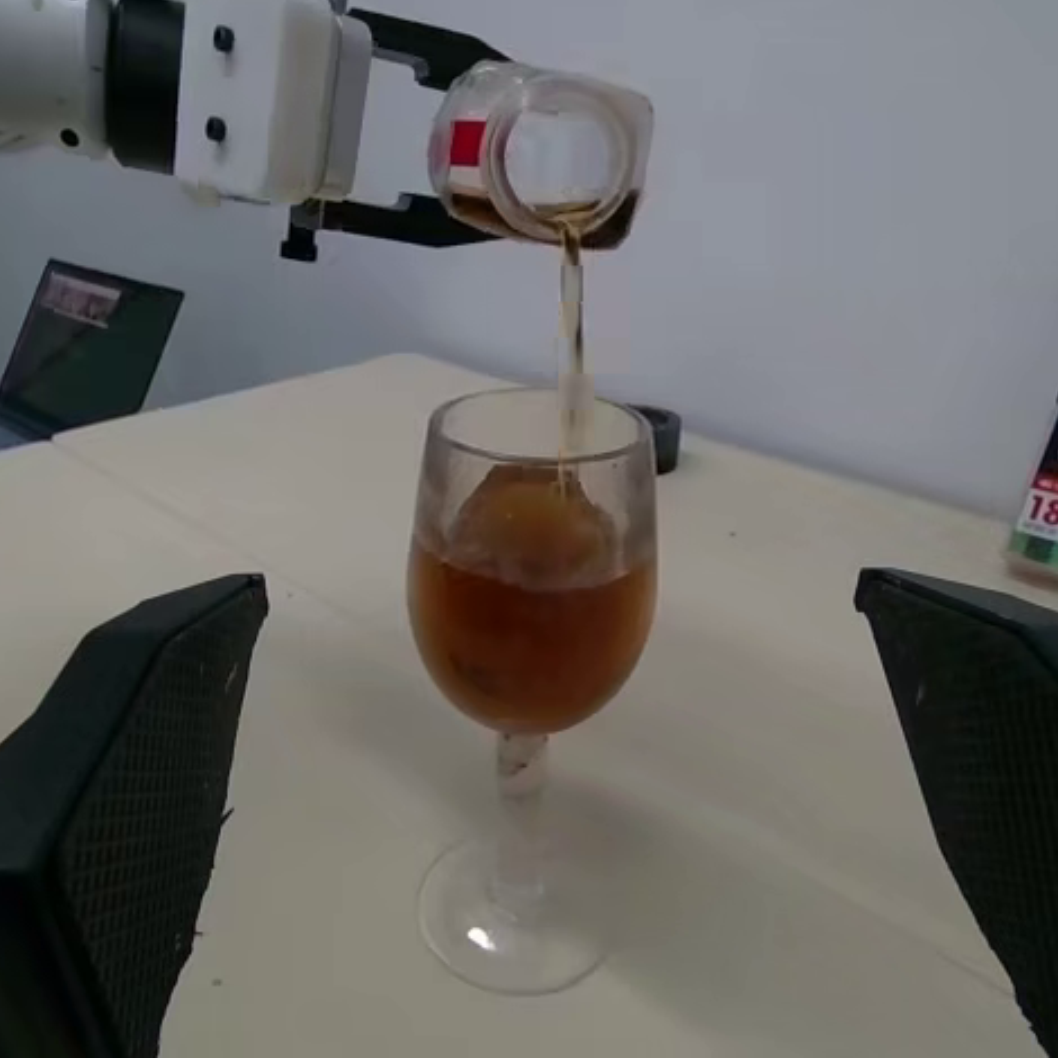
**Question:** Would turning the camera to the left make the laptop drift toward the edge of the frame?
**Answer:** no

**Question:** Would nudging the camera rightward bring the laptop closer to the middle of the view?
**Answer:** no

